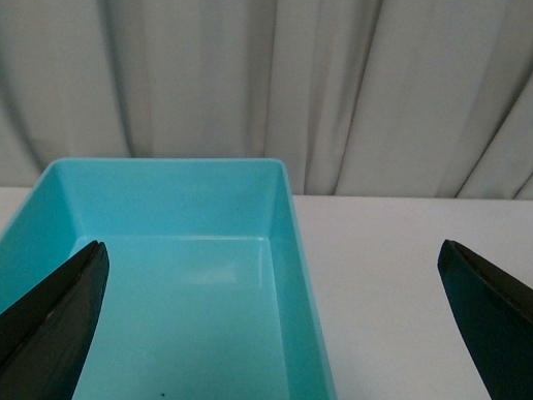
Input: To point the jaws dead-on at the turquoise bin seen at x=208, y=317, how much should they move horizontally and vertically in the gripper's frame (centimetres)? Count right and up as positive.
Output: (-2.9, -24.6)
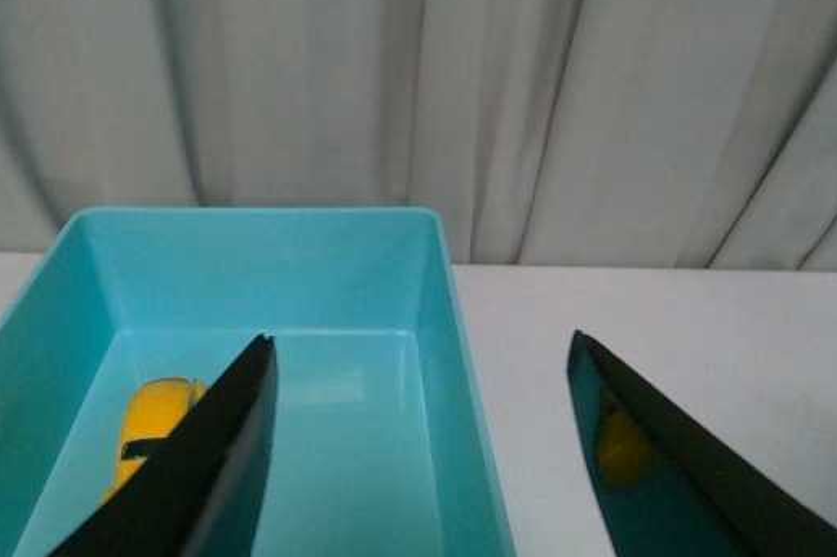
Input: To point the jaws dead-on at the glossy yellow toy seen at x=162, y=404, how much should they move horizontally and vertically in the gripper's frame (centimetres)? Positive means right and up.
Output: (-11.5, -20.5)
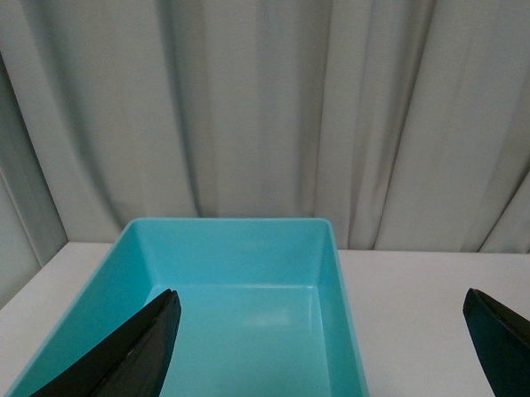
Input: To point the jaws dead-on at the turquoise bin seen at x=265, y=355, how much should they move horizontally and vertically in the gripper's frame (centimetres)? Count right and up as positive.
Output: (-2.9, -24.6)
